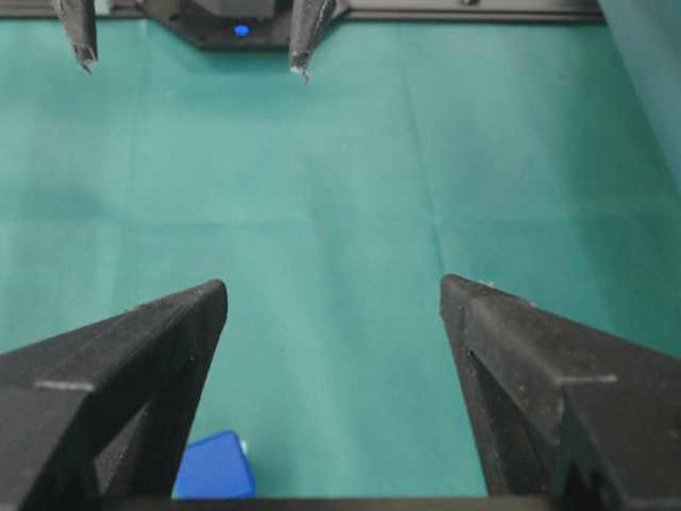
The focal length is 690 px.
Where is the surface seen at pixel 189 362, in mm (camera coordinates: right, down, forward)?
(-28, 19, 134)

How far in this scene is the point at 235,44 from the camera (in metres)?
0.595

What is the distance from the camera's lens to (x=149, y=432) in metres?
0.122

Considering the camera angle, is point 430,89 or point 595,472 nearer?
point 595,472

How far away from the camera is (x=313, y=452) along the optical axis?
17.12 inches

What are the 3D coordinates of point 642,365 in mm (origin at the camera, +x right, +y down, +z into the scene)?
(44, 14, 98)

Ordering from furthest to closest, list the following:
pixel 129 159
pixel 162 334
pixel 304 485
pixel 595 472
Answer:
pixel 129 159 → pixel 304 485 → pixel 162 334 → pixel 595 472

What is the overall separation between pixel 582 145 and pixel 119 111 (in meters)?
0.393

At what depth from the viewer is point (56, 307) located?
0.466m

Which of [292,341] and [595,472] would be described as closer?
[595,472]

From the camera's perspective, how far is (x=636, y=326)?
0.512 m

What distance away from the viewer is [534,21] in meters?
0.669

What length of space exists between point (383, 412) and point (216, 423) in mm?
108

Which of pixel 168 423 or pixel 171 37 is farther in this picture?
pixel 171 37

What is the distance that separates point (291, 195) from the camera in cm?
54.1

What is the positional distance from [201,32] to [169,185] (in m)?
0.156

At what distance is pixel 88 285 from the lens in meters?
0.478

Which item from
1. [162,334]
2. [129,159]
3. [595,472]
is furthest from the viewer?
[129,159]

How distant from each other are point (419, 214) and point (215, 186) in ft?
0.527

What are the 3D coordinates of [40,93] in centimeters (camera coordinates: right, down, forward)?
(-24.1, -14.2, 56.7)

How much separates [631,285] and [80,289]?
0.406 m

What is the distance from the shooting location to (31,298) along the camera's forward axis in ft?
1.533

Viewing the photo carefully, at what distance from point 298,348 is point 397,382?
0.071 meters
